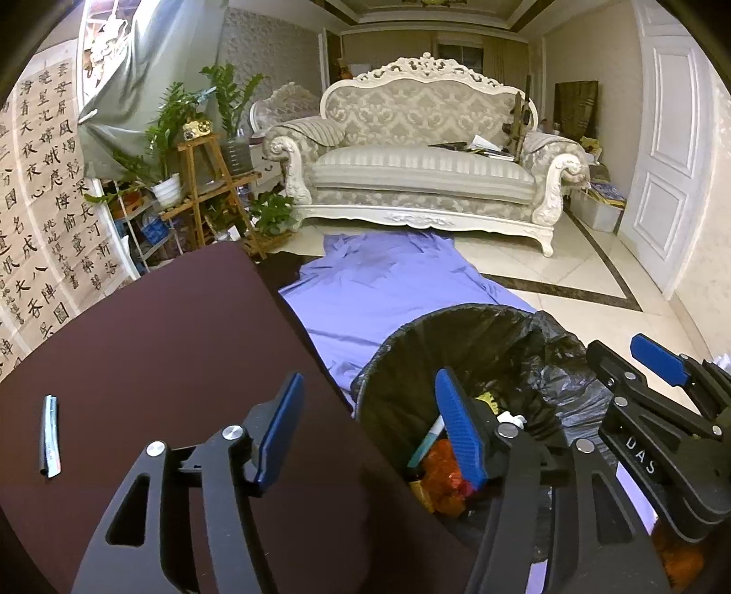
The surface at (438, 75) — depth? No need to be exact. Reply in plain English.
The distance from the camera to the surface at (438, 75) is 58 inches.
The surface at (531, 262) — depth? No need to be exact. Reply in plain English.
The distance from the camera to the surface at (531, 262) is 53 inches.
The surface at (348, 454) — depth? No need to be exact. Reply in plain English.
The distance from the camera to the surface at (348, 454) is 5 inches.
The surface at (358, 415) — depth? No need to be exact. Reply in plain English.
The distance from the camera to the surface at (358, 415) is 8 inches.
